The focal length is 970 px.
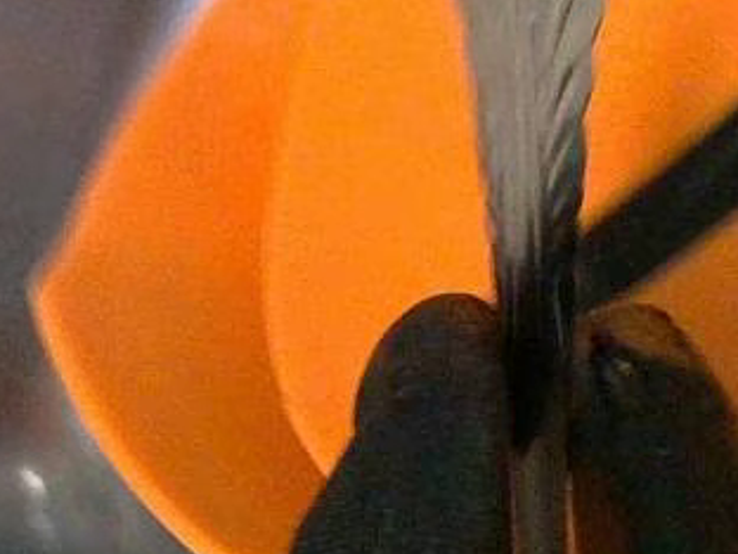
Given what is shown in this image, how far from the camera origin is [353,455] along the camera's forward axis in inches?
2.81

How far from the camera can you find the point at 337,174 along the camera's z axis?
0.683 ft

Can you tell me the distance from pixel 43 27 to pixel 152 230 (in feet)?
0.36

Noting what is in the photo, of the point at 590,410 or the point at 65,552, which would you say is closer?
the point at 590,410

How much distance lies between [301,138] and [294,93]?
12mm

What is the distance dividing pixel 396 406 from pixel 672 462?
2.1 cm

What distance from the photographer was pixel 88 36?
292 mm

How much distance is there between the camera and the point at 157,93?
8.96 inches

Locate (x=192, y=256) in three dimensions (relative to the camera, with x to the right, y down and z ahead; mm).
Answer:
(-37, -4, 209)

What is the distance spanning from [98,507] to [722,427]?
0.784 ft

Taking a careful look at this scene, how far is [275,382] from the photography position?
19.0 cm

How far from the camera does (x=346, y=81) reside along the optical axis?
216mm

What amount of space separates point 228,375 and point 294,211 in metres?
0.04

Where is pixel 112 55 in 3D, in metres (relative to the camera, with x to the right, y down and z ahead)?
(-0.077, -0.067, 0.295)

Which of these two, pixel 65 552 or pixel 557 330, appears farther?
pixel 65 552

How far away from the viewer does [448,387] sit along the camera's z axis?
7.5 centimetres

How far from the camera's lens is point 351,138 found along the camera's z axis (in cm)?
21.0

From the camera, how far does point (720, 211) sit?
0.17 metres

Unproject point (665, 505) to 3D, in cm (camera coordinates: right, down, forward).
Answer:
(2.0, 1.6, 6.4)
